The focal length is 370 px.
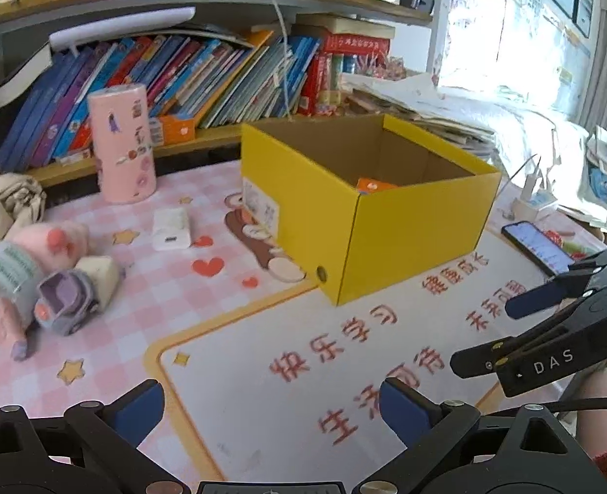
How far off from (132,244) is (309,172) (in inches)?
8.99

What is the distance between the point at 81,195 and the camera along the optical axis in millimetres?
549

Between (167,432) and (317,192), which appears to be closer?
(167,432)

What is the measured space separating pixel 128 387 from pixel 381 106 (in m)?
0.62

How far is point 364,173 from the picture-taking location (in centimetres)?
58.0

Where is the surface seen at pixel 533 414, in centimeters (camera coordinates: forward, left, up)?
(7.6, -6.3, -4.2)

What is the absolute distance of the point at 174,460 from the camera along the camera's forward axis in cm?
20.4

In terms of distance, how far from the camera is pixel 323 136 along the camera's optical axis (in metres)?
0.50

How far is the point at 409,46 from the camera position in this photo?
828mm

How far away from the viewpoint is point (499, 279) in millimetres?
422

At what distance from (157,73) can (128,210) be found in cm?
27.1

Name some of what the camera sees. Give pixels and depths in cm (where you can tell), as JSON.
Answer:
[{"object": "pink plush", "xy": [51, 245], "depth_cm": 28.0}, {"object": "yellow cardboard box", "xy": [413, 235], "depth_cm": 35.4}, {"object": "label roll", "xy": [7, 275], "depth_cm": 23.5}, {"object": "orange carton", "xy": [374, 185]}, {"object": "purple toy", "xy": [68, 297], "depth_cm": 25.7}, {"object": "phone", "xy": [538, 248], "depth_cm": 48.5}]

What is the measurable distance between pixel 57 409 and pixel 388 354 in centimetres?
28.3

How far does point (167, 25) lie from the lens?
1.592 feet

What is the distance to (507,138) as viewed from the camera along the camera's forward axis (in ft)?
4.38

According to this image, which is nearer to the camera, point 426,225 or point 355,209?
point 355,209

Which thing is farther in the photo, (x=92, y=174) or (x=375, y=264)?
(x=92, y=174)

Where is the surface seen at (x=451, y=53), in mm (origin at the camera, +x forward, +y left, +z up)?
(1269, -614, 807)
